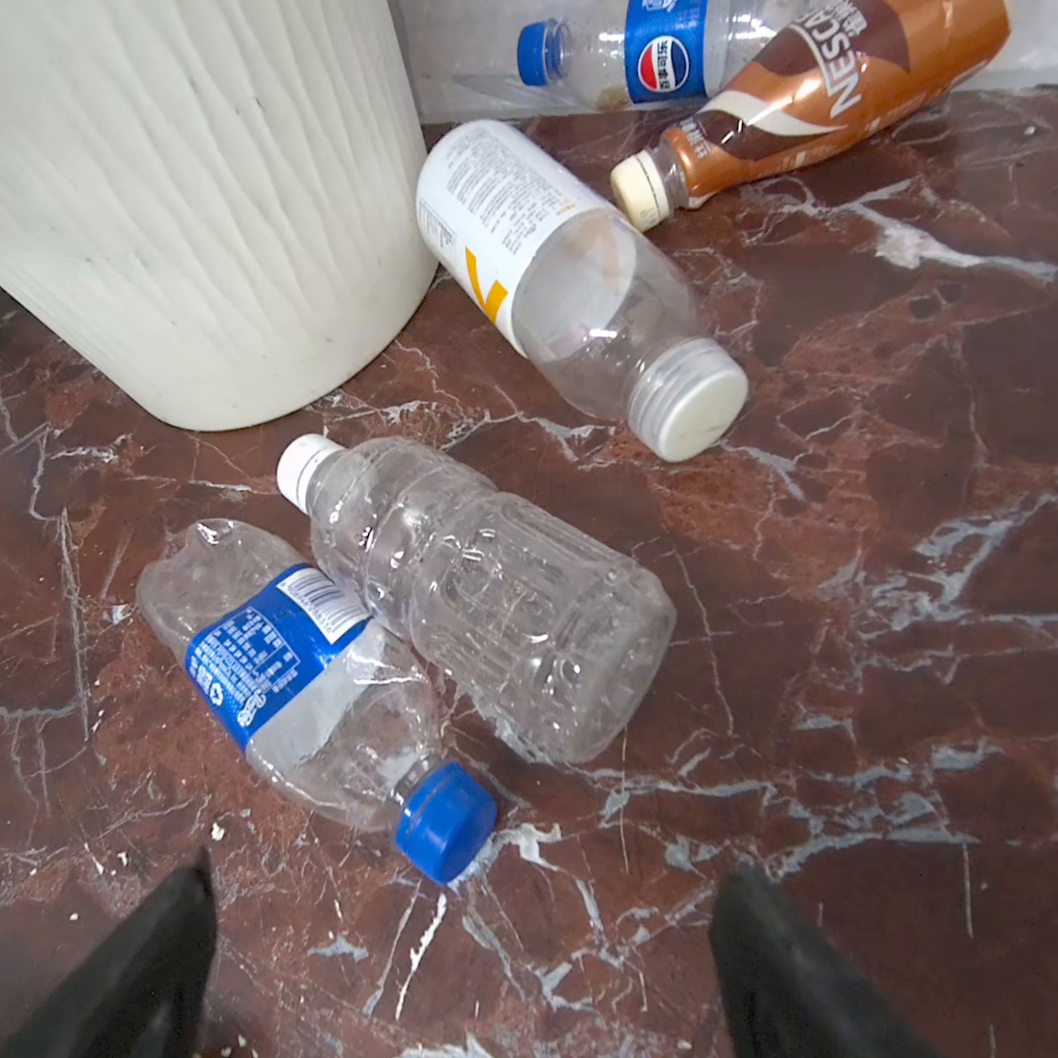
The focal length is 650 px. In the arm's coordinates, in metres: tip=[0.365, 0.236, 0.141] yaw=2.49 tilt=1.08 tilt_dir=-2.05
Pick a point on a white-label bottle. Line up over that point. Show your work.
White-label bottle: pixel (563, 272)
Spot straight below the gripper: (584, 944)
Offset right in the picture ≈ 0.027 m, ignoring height (the point only appears left of the landing spot because of the viewpoint)
Offset up in the picture ≈ 0.208 m
Picture right, in the arm's axes = (cos(yaw), sin(yaw)) = (cos(2.49), sin(2.49)) = (-0.795, 0.606)
Picture up, in the arm's axes = (-sin(yaw), cos(yaw)) = (-0.606, -0.795)
Move = offset right * picture right + offset up * picture up = 0.027 * (-0.795, 0.606) + 0.208 * (-0.606, -0.795) = (-0.148, -0.149) m
Goal = tip + move = (0.365, 0.236) + (-0.148, -0.149) = (0.217, 0.087) m
Length of the move = sqrt((-0.148)^2 + (-0.149)^2) = 0.210 m
Already lined up (within 0.02 m)? 0.210 >= 0.02, so no
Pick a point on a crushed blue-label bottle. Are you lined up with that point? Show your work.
Crushed blue-label bottle: pixel (295, 675)
Spot straight below the gripper: (584, 944)
Offset right in the picture ≈ -0.086 m
Offset up in the picture ≈ 0.077 m
Picture right, in the arm's axes = (cos(yaw), sin(yaw)) = (cos(2.49), sin(2.49)) = (-0.795, 0.606)
Picture up, in the arm's axes = (-sin(yaw), cos(yaw)) = (-0.606, -0.795)
Move = offset right * picture right + offset up * picture up = -0.086 * (-0.795, 0.606) + 0.077 * (-0.606, -0.795) = (0.022, -0.113) m
Goal = tip + move = (0.365, 0.236) + (0.022, -0.113) = (0.387, 0.123) m
Length of the move = sqrt(0.022^2 + (-0.113)^2) = 0.115 m
Lined up (within 0.02 m)? 0.115 >= 0.02, so no
